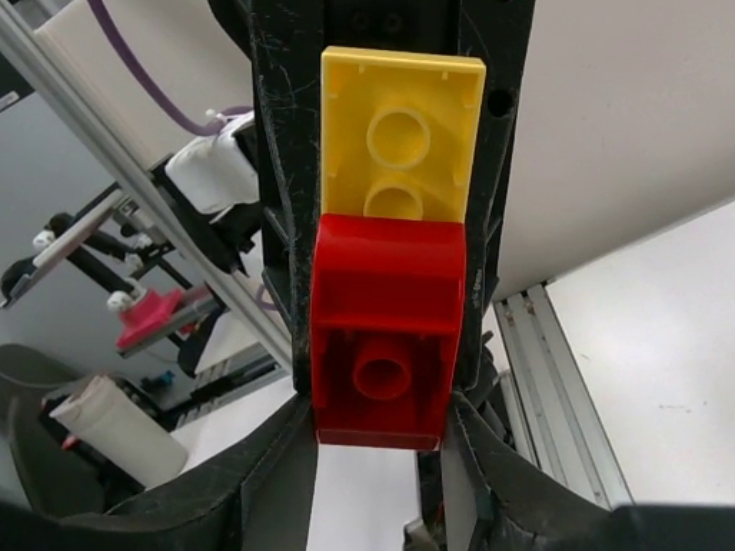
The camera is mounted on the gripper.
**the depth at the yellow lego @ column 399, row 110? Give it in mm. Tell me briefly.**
Looks like 110 mm.

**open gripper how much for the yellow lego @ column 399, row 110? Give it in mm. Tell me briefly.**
31 mm or so.

